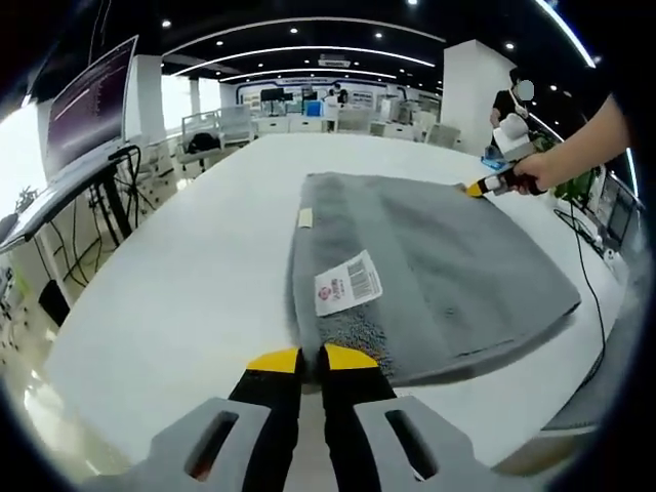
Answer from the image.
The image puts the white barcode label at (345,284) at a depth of 6.3 in.
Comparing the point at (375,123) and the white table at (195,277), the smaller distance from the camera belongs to the white table at (195,277).
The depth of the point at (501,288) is 5.9 in.
